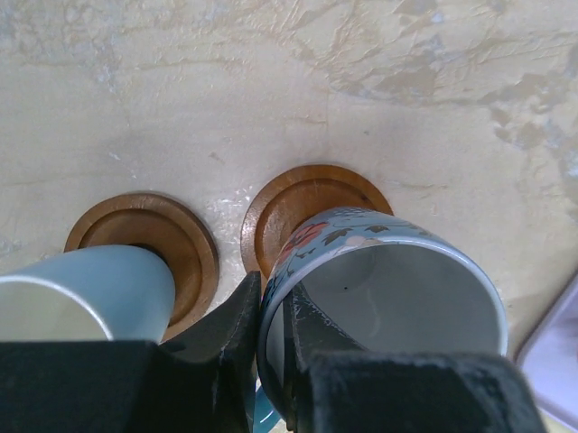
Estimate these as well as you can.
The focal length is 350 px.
Question: Using depth, how far is pixel x=116, y=224 from pixel x=143, y=335, in millimetres? No need to be exact.
Answer: ~106 millimetres

Question: Which of pixel x=345, y=291 and pixel x=67, y=97 is the camera farther from?
Answer: pixel x=67, y=97

Question: Range to pixel x=116, y=224, in millimetres? No need to be exact.
Answer: ~245 millimetres

Question: How far off is pixel x=132, y=247 from whoever took this picture, in millimetres? No need to be exact.
Answer: ~232 millimetres

Question: Can you tell me which is farther away, pixel x=143, y=335 or pixel x=361, y=134?
Answer: pixel x=361, y=134

Question: What is the distance between the camera and pixel x=78, y=50, in millimetres? No need to be exact.
Answer: ~237 millimetres

